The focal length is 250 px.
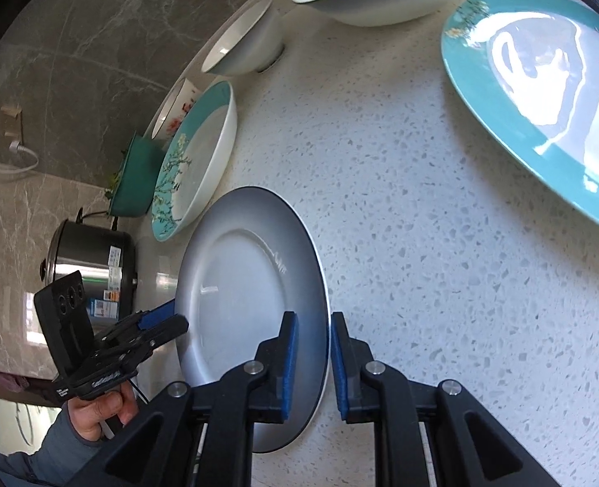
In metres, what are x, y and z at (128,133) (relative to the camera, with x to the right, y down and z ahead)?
(-0.434, -0.280, 0.483)

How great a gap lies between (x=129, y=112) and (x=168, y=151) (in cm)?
24.8

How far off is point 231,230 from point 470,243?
0.171 metres

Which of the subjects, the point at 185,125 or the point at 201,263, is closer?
the point at 201,263

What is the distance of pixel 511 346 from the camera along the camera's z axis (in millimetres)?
79

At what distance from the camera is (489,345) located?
0.087 meters

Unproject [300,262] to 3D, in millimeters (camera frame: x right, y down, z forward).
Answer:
(0, 11, 149)

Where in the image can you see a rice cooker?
(92,263)

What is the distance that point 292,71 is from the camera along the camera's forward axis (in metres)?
0.229

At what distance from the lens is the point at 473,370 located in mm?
88

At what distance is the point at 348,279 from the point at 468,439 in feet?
0.369

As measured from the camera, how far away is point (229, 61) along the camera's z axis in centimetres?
22.2

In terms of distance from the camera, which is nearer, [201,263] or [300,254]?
[300,254]

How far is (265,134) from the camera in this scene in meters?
0.229

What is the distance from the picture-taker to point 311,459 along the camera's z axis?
0.427ft

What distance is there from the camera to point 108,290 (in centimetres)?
41.5

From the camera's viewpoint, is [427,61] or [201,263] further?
[201,263]

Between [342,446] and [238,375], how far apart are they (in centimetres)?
10.9
